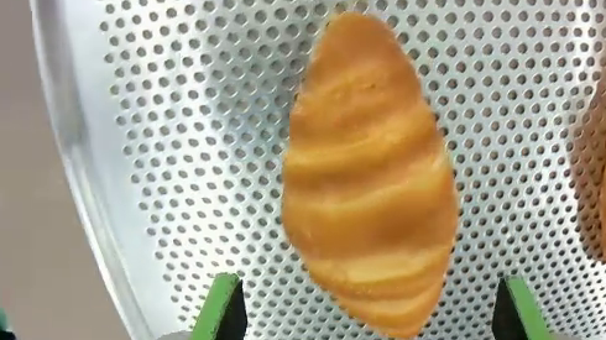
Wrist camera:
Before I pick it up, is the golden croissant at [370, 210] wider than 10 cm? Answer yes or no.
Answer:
no
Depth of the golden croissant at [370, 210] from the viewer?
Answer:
~15.3 cm
